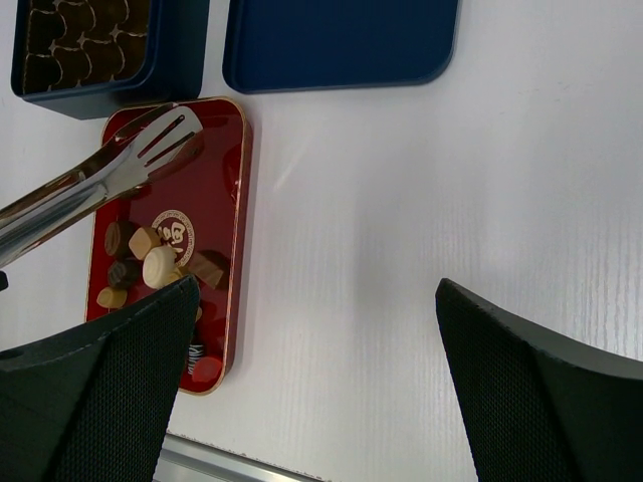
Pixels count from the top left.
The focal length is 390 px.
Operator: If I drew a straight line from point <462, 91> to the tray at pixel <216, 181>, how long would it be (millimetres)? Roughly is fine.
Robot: 203
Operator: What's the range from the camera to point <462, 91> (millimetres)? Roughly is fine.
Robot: 255
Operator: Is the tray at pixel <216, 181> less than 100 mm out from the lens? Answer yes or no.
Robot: no
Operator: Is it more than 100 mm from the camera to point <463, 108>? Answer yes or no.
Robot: yes
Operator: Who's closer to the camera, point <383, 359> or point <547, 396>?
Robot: point <547, 396>
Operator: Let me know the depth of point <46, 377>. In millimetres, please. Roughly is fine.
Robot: 69
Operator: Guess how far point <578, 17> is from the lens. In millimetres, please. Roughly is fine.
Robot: 230
